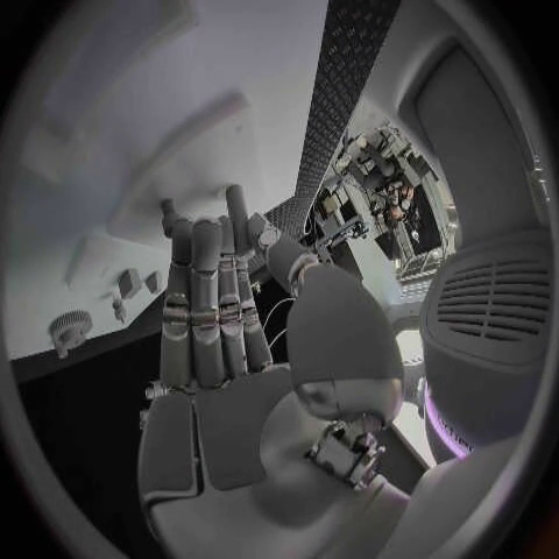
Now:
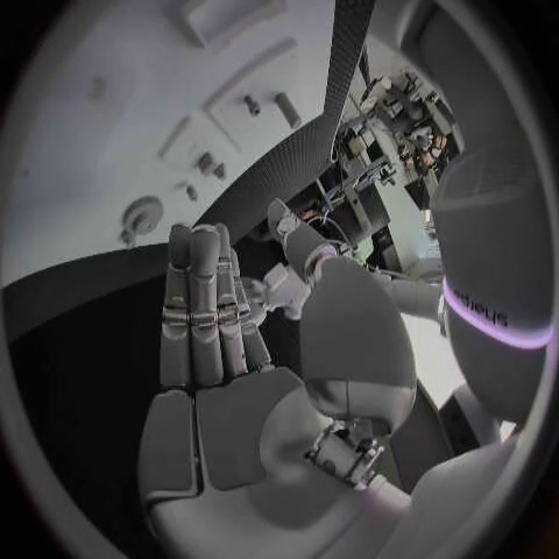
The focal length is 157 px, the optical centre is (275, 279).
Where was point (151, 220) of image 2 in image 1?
[81, 332]
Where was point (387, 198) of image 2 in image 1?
[358, 254]
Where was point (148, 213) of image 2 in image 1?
[75, 329]
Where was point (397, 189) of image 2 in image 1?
[368, 242]
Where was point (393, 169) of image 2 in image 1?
[365, 228]
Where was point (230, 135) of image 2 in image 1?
[156, 245]
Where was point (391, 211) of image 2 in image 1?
[363, 263]
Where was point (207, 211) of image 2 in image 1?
[154, 302]
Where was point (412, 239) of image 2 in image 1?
[384, 288]
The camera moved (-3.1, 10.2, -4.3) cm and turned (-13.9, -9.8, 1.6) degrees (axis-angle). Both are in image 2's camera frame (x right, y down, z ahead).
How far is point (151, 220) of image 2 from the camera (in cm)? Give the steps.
Match in image 1: (81, 332)
Lens distortion: too large to triangulate
Depth by eye ≈ 19.0 cm
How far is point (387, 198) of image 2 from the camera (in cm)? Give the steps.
Match in image 1: (358, 254)
Lens distortion: too large to triangulate
Depth by eye ≈ 262.9 cm
